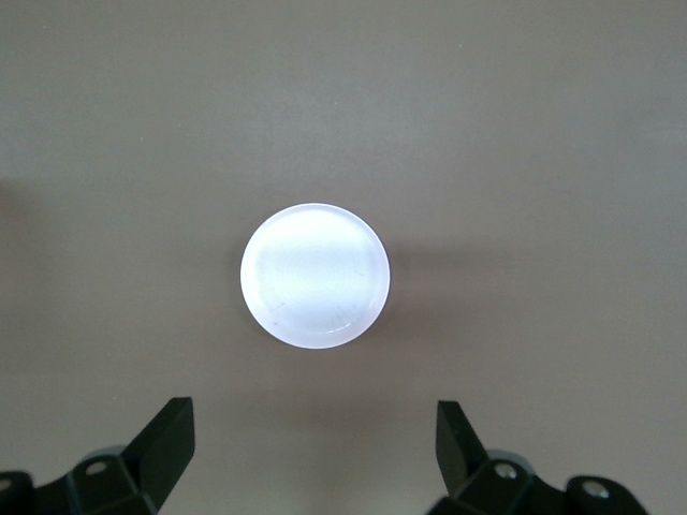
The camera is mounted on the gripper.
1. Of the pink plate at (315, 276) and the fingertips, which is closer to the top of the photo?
The pink plate at (315, 276).
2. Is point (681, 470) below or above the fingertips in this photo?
Below.
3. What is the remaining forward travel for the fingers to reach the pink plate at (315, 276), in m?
0.371 metres.
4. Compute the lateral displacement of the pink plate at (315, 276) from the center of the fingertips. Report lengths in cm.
2.5 centimetres to the left.
